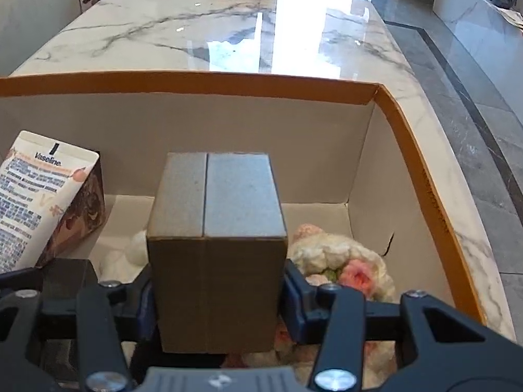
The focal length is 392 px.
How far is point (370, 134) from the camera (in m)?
0.247
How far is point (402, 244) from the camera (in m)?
0.189
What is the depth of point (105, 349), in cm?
6.7
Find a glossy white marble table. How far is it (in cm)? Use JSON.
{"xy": [229, 34], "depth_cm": 57.6}
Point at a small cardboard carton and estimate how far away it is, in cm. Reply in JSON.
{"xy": [218, 242], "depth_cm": 10.2}
